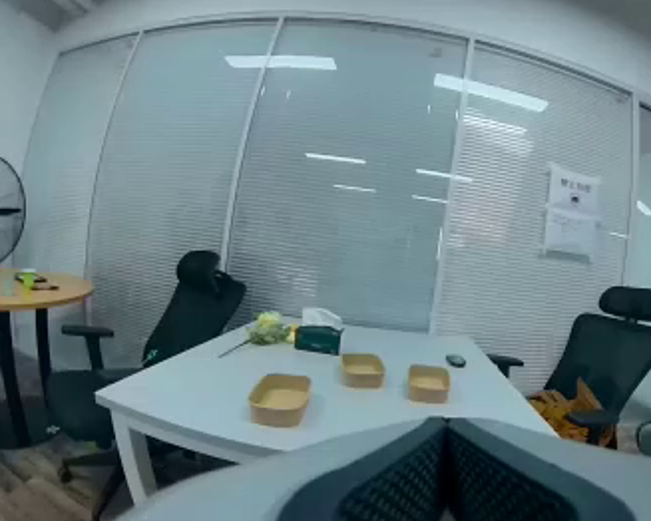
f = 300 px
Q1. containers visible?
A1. Yes

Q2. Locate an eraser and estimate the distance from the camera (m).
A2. I don't see an eraser.

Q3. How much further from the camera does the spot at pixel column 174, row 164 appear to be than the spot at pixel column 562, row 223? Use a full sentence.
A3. The difference in camera distance, the spot at pixel column 174, row 164 minus the spot at pixel column 562, row 223, is 0.55 meters.

